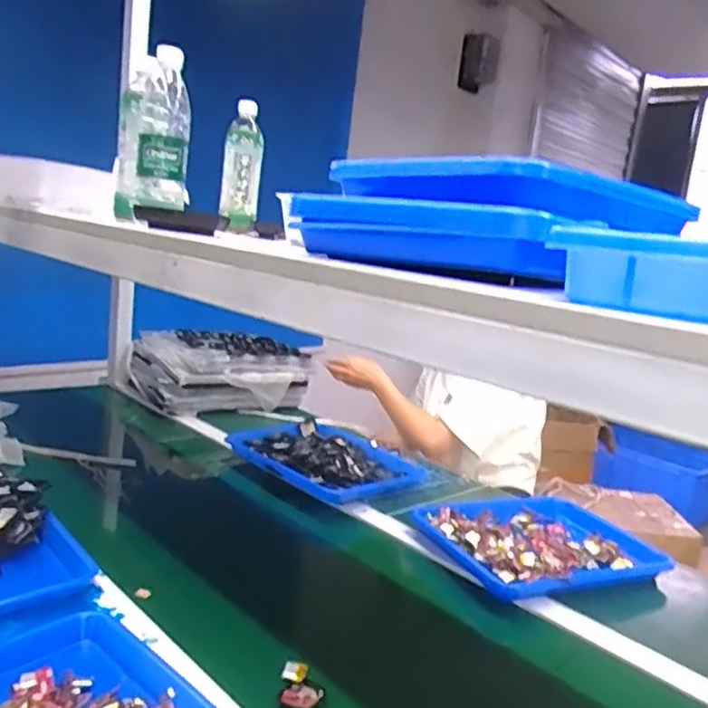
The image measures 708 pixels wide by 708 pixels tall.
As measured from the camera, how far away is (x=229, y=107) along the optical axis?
99.5 cm

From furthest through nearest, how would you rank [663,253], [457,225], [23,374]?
1. [23,374]
2. [457,225]
3. [663,253]

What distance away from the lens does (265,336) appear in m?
1.666

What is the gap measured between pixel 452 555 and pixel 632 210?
0.558 metres

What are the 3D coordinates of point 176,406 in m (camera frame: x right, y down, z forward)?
(-0.373, 0.111, 1.382)

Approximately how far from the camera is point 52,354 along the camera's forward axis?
2046 millimetres

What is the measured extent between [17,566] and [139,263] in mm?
402

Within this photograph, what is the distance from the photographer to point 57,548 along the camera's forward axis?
824 millimetres

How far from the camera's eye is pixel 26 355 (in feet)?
6.502

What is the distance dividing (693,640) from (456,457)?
55.9cm

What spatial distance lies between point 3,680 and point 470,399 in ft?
3.200

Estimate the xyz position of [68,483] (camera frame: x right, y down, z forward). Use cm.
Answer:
(-48.2, 21.9, 111.2)

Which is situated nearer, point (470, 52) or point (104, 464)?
point (104, 464)

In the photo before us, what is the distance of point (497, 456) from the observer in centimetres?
134.8

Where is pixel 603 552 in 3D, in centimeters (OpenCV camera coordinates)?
(36.0, 28.7, 95.3)

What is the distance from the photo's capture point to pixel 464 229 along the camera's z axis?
47.3cm

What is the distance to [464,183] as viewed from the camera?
0.545 metres

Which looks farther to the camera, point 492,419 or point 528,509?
point 492,419

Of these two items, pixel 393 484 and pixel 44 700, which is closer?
pixel 44 700

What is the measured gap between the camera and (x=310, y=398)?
5.180ft

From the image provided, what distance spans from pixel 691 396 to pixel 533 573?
24.45 inches

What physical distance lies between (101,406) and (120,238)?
87.4 centimetres

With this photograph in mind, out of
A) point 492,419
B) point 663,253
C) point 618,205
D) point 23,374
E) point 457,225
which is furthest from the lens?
point 23,374
